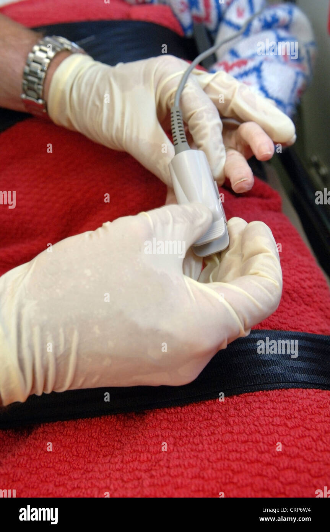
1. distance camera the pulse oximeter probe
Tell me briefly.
0.317 m or so.
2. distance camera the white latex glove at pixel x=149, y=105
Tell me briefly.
0.376 m or so.
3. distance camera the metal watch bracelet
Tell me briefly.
0.406 m or so.
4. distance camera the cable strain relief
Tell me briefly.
0.335 m or so.
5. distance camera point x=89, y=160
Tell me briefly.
0.405 m or so.
